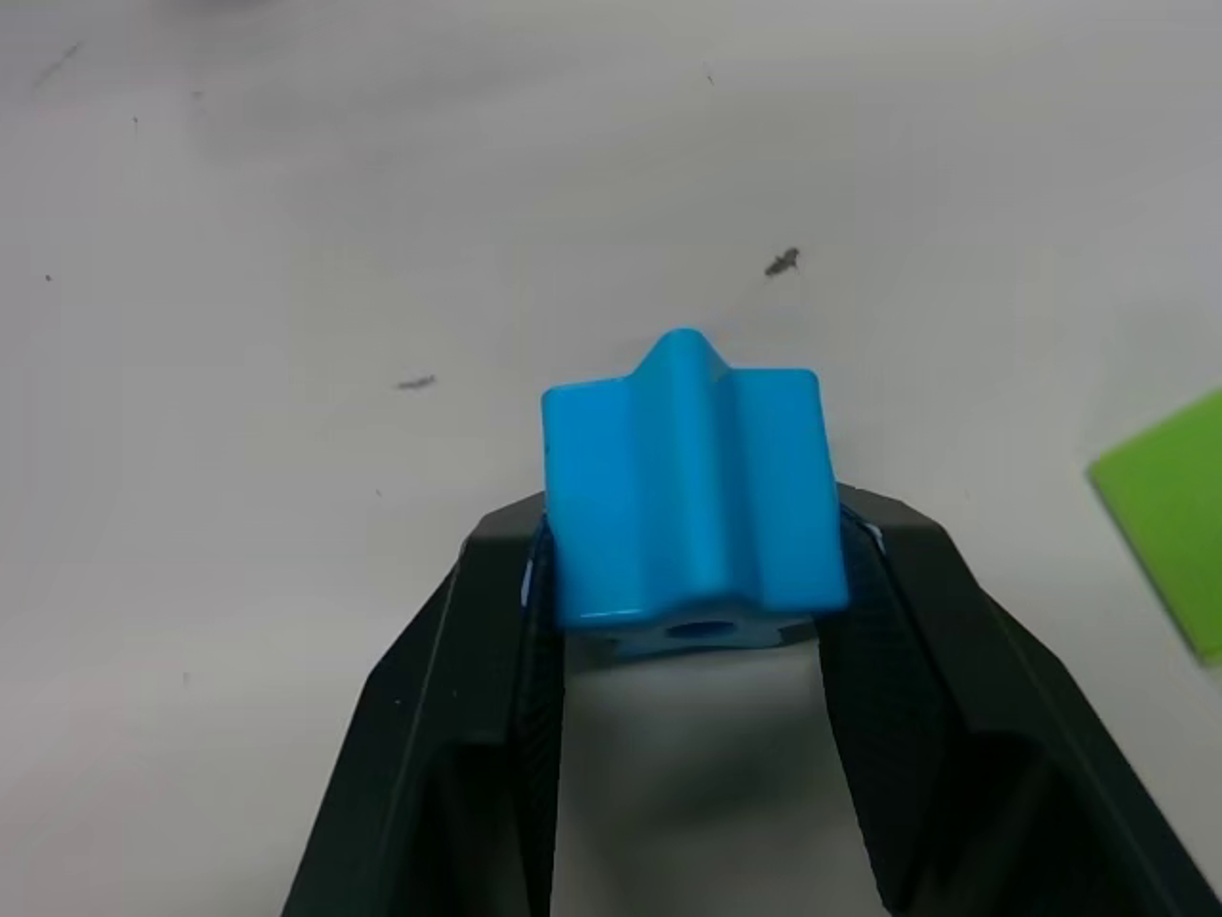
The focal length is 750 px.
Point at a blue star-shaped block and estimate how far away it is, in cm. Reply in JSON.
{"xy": [692, 507], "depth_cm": 7.0}
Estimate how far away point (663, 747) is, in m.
0.09
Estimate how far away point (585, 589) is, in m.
0.08
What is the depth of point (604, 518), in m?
0.08
